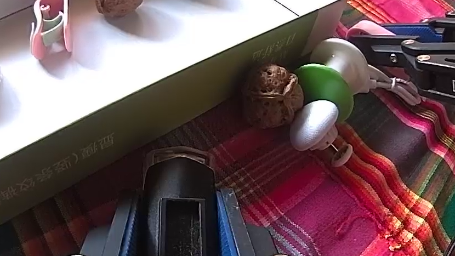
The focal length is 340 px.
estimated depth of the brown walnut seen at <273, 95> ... 13.4cm.
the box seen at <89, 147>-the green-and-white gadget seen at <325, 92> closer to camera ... The box.
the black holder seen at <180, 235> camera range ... 10.1cm.
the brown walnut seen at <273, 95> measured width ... 2.6cm.
